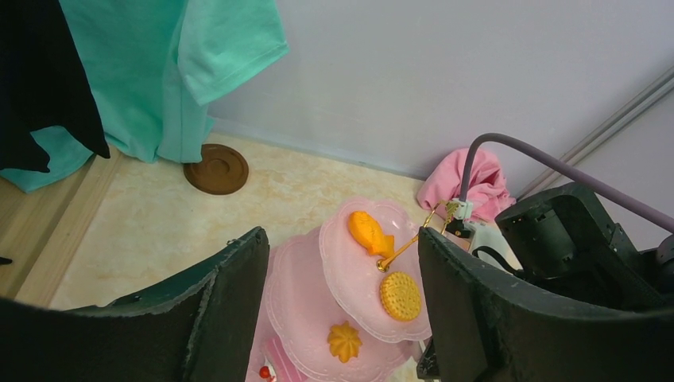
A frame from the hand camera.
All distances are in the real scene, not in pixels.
How much is the distance from pixel (x=532, y=364) to pixel (x=61, y=124)? A rough figure will do. Don't use digits.
fifty-three centimetres
From this vantage point, how far off is pixel (x=532, y=364)? A rough figure will do. Don't use digits.
six centimetres
Estimate the true distance between pixel (x=174, y=119) and pixel (x=584, y=281). A rough figure will do. Don't use digits.
forty-nine centimetres
Depth estimate for pixel (x=61, y=124), please. A rough figure will do. Don't use digits.
forty-one centimetres
